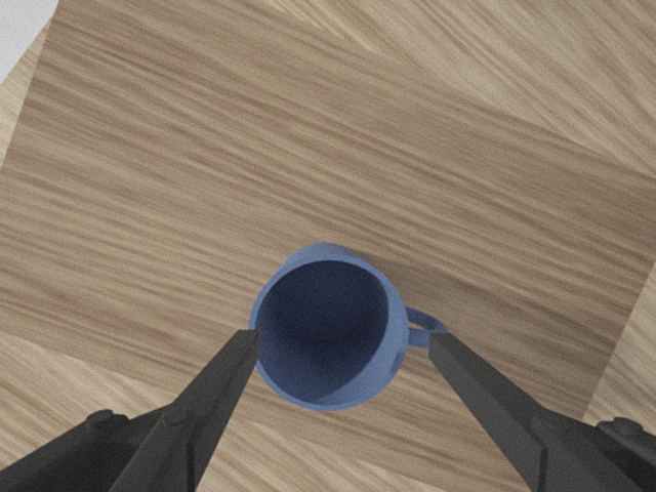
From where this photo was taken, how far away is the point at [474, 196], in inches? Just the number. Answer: 9.8
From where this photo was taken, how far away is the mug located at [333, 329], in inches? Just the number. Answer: 9.8
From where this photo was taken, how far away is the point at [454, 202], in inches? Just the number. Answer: 9.8
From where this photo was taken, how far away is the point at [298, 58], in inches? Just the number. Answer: 9.3
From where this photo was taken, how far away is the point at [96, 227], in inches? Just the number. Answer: 9.4
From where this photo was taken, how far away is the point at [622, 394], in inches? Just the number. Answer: 10.5
